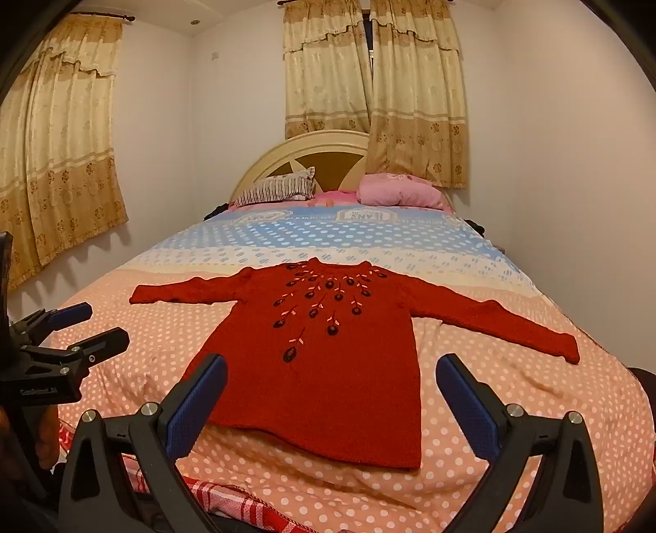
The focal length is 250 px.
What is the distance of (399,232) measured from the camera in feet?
3.177

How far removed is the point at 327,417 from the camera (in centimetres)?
27.6

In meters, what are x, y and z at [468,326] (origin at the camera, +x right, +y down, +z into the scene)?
(0.250, 0.081, 0.408)

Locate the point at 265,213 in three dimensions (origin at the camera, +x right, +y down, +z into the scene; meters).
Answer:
(-0.387, -0.407, 1.427)

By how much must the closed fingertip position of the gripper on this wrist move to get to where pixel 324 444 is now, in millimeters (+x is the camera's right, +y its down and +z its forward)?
(-7, 147, 116)

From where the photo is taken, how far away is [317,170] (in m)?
1.922

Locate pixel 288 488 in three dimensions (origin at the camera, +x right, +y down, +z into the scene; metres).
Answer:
(-0.051, 0.253, 0.230)

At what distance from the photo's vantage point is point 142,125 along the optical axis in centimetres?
135.3

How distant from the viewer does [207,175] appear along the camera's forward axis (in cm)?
212.5

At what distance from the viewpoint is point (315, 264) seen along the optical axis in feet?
2.265

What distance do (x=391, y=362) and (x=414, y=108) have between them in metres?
1.942

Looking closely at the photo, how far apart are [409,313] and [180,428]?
430mm

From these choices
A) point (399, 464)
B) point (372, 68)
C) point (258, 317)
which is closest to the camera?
point (399, 464)

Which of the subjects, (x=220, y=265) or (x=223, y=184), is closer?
(x=220, y=265)

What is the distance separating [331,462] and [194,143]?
2.732 m

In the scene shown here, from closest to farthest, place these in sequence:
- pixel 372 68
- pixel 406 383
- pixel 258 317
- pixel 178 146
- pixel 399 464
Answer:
pixel 399 464 < pixel 406 383 < pixel 258 317 < pixel 372 68 < pixel 178 146

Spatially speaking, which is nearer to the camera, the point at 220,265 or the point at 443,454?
the point at 443,454

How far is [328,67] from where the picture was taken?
150.6 cm

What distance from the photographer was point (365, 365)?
349 millimetres

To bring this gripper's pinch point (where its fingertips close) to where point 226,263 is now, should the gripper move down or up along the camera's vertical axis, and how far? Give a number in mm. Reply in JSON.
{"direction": "up", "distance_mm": 94}

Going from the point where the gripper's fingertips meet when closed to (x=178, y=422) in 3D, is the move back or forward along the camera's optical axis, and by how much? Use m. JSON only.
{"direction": "back", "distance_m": 0.065}

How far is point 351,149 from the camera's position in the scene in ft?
5.890

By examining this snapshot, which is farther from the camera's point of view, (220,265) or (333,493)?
(220,265)

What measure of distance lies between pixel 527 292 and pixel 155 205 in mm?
2484

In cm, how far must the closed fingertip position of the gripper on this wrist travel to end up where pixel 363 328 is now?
30.7

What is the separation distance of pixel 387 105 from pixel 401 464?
2083 mm

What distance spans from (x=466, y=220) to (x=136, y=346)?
7.128ft
